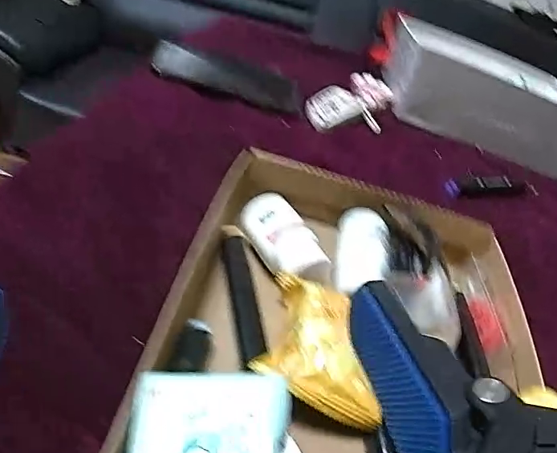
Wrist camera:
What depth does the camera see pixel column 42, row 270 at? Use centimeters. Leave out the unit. 24
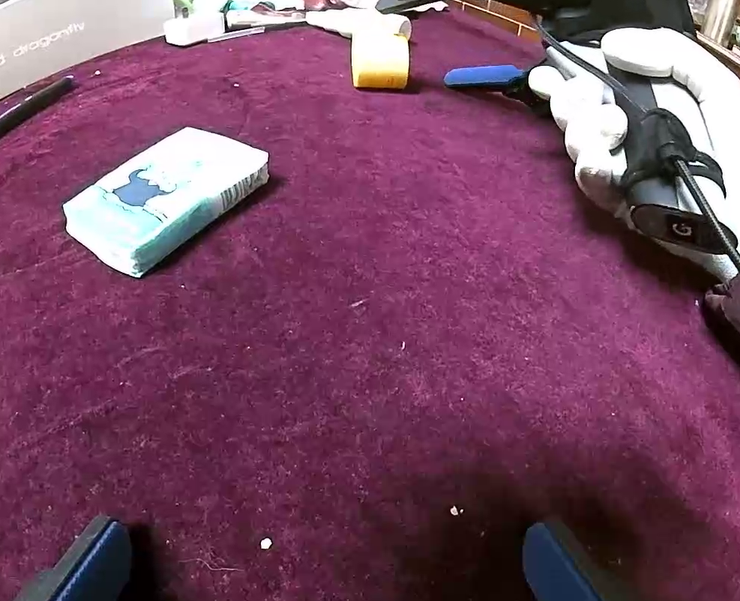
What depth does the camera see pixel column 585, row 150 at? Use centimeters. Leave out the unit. 15
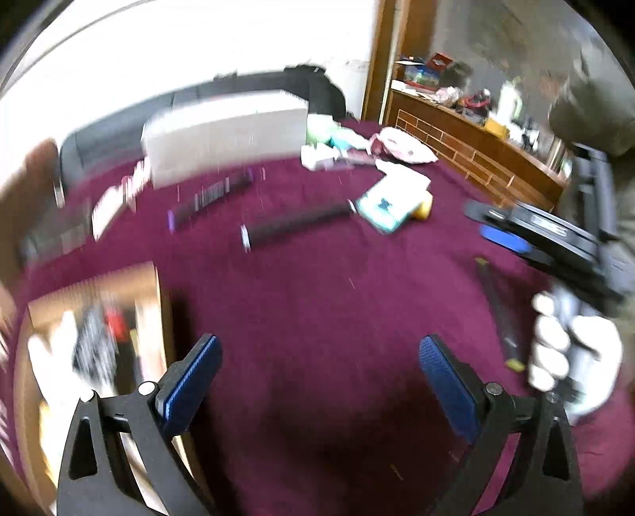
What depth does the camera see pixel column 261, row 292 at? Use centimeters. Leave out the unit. 22
